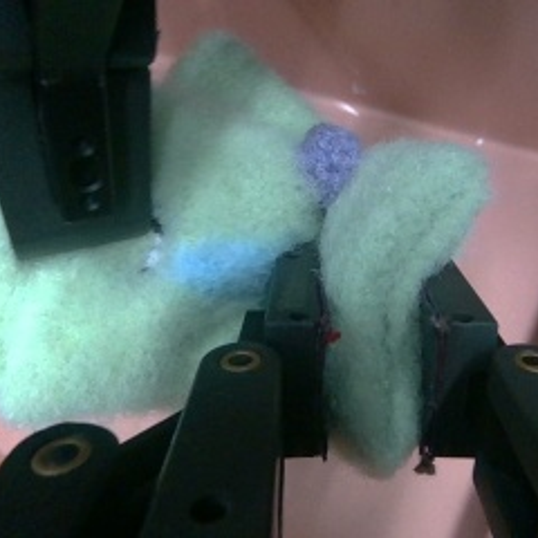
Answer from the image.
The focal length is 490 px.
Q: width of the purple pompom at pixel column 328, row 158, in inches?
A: 0.4 in
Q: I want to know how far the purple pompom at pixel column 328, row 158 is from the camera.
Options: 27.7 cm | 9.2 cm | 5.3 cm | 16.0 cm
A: 9.2 cm
